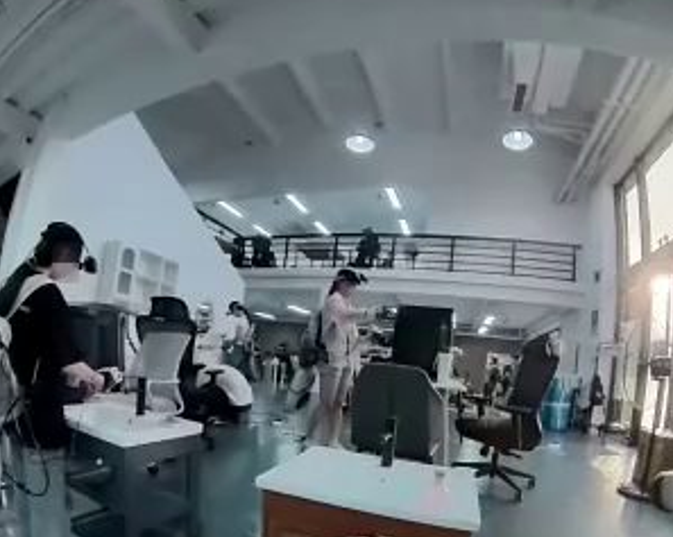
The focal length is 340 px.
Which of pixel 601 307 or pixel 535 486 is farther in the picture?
pixel 601 307

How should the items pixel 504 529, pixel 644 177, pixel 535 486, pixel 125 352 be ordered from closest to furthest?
1. pixel 504 529
2. pixel 535 486
3. pixel 125 352
4. pixel 644 177

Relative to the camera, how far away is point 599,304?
466.4cm

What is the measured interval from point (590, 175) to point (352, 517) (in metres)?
6.789

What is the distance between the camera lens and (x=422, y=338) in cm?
213.3

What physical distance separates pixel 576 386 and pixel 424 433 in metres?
4.725

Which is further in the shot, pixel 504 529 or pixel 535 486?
pixel 535 486

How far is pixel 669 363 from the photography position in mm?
1847

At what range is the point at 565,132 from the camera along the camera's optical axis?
16.598 feet

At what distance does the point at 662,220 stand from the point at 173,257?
6.478 metres

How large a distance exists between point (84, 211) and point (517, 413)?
14.025 ft

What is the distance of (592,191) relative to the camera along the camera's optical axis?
559.3cm

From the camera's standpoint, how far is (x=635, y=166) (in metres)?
4.413

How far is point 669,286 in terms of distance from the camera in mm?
3227

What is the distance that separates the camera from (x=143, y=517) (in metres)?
0.991

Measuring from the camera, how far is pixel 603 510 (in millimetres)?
1451

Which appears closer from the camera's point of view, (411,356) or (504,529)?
(504,529)

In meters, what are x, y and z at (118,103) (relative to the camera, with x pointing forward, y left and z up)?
(2.205, 1.461, 1.206)

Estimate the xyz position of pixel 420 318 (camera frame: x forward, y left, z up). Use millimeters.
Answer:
(2175, -542, -310)

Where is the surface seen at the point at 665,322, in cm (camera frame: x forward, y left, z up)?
(318.1, -400.1, -37.4)

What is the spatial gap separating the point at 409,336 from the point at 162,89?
2.236 m

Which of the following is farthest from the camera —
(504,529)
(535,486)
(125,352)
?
(125,352)

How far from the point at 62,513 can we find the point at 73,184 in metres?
3.164
